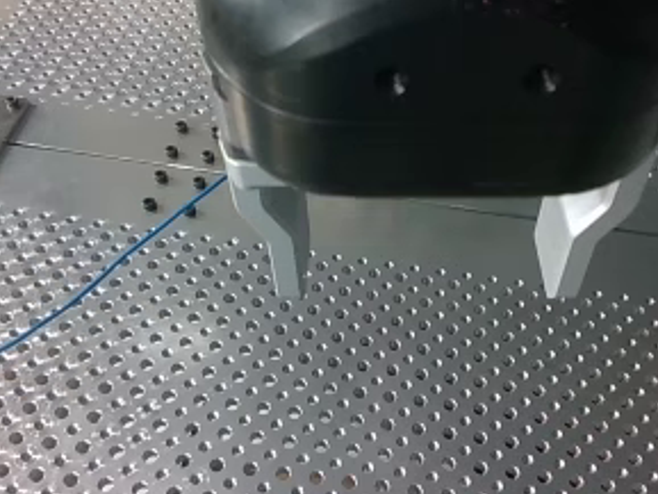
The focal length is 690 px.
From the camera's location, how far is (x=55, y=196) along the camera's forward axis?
21.51 inches

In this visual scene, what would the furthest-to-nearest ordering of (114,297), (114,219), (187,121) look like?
1. (187,121)
2. (114,219)
3. (114,297)

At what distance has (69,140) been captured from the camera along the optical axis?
586mm

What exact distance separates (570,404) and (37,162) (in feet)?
1.45

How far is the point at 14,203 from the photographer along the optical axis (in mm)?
540

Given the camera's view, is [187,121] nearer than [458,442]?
No

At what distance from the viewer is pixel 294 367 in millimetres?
462

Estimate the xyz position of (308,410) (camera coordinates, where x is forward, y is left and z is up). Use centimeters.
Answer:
(44.3, 1.3, -10.5)

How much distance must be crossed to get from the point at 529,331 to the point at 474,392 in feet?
0.22

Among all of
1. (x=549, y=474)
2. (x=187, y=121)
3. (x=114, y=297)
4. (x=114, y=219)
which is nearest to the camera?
(x=549, y=474)

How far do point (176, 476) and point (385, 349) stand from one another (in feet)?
0.51

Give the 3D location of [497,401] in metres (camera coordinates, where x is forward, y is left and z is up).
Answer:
(0.453, -0.112, -0.103)

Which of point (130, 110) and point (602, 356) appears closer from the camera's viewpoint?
point (602, 356)

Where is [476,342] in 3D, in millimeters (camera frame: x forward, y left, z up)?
(482, -104, -68)

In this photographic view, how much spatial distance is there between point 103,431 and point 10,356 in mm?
85

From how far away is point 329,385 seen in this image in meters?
0.46

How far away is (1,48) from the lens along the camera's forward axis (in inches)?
25.79

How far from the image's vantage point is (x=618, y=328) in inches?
19.46

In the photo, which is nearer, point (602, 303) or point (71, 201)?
point (602, 303)

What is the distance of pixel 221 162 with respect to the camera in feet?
1.90

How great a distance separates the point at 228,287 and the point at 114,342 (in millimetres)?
84

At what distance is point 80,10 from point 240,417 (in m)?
0.47

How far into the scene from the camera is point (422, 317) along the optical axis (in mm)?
493
